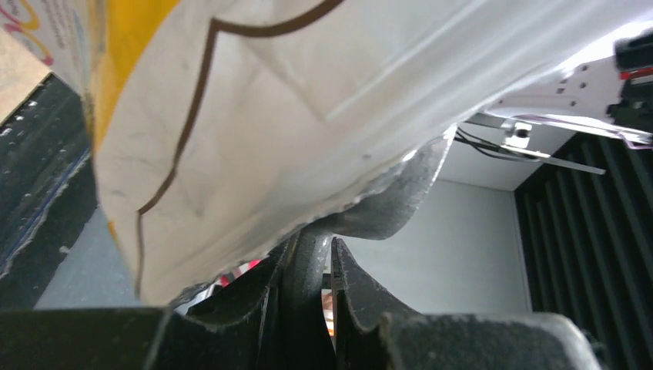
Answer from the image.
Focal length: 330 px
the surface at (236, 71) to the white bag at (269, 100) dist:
1.0 cm
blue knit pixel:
Not in this picture
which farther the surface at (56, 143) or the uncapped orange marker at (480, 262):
Uncapped orange marker not visible
